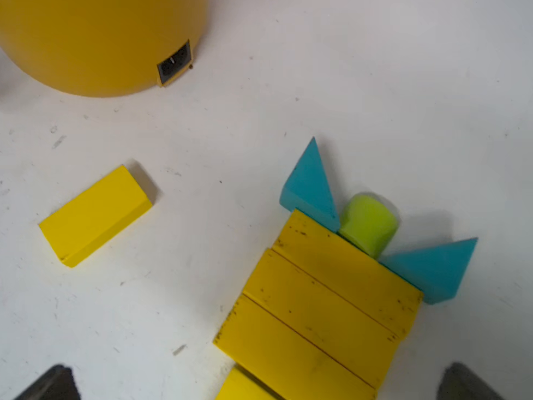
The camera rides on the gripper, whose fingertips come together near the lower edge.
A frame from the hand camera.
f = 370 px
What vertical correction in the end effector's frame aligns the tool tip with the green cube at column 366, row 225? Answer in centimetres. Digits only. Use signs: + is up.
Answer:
-4.2
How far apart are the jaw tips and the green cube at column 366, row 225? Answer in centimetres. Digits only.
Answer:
15.5
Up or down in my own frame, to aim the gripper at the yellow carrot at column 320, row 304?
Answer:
down
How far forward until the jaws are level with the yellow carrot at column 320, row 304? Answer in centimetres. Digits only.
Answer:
9.8
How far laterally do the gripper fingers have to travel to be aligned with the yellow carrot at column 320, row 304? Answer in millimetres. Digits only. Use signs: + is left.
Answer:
-36
